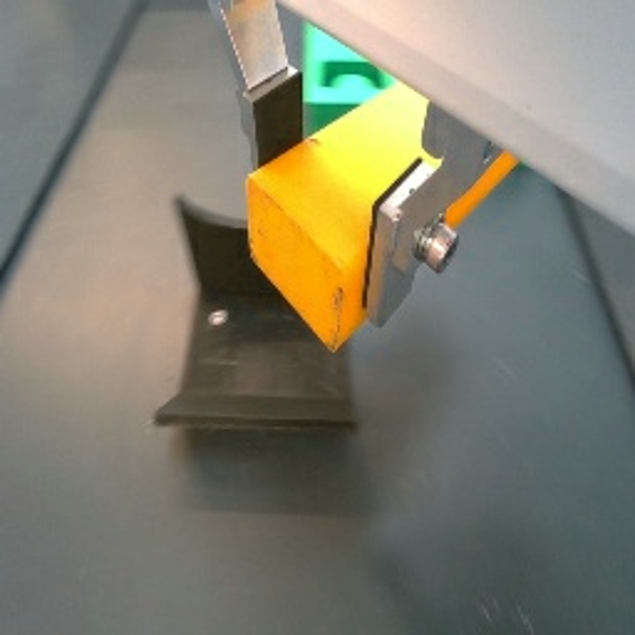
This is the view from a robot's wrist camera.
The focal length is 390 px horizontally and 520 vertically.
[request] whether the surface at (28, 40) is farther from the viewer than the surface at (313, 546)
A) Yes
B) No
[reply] A
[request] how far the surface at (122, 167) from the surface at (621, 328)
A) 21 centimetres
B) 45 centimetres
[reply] B
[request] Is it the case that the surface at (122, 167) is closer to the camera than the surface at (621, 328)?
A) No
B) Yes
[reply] A
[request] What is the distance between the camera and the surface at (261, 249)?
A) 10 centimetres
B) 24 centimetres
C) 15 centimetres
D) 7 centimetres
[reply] C
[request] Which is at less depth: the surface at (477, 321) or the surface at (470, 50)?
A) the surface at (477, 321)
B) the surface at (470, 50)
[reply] B
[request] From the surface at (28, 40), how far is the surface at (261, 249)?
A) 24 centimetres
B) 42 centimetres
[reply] B
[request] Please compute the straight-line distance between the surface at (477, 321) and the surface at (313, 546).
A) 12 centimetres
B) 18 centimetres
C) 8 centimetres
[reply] B
